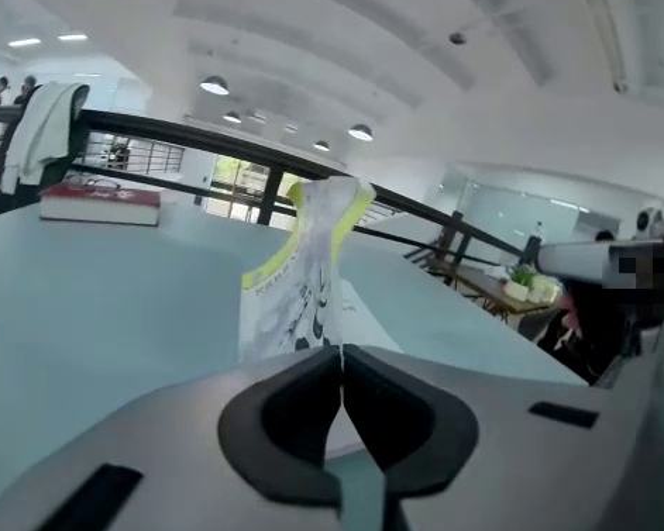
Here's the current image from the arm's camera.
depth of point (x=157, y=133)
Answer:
23in
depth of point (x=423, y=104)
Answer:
161in
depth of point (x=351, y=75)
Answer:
150in
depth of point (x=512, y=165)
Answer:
99in
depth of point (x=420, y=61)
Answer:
107in
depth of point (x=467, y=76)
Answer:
103in
